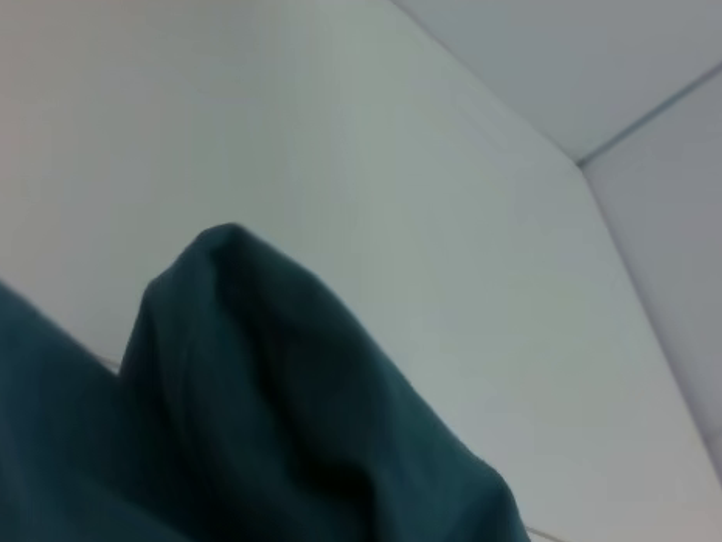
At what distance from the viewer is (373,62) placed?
82.0 cm

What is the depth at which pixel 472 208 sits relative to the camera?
2.678 feet

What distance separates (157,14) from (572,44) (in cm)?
58.2

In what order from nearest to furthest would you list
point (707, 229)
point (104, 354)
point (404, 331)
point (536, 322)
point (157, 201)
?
point (104, 354)
point (157, 201)
point (404, 331)
point (536, 322)
point (707, 229)

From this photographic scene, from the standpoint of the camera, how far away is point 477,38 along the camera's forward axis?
3.294ft

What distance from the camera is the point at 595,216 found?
3.632ft

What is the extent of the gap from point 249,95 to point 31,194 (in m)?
0.235

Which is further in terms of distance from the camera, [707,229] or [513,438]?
[707,229]

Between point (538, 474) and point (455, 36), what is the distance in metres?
0.526

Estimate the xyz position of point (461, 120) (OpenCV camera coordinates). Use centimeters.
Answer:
(9.7, -14.5, 92.5)

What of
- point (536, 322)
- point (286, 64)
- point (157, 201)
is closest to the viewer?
point (157, 201)

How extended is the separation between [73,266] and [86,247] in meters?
0.015

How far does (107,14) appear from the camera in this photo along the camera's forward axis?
529 mm

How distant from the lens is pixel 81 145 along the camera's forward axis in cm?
44.4

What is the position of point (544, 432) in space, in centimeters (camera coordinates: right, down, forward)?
(12.8, 11.4, 67.5)

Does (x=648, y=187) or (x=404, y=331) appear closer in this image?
(x=404, y=331)

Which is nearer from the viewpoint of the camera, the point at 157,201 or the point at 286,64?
the point at 157,201

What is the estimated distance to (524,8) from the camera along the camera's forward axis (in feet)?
3.238

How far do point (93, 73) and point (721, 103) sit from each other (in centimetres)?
80.1

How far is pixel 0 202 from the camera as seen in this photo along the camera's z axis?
382 mm

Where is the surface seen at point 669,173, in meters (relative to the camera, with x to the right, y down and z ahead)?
(0.344, -0.109, 1.093)

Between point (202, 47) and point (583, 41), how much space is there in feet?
1.833

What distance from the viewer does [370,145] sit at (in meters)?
0.721
